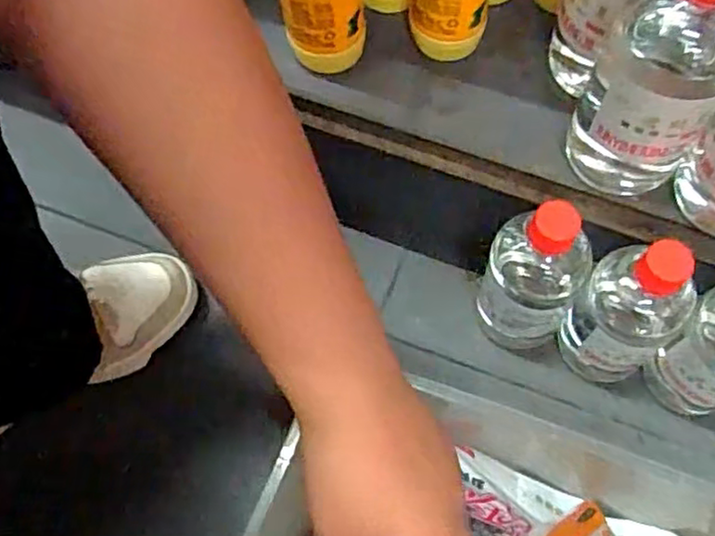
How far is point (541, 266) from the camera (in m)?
0.465
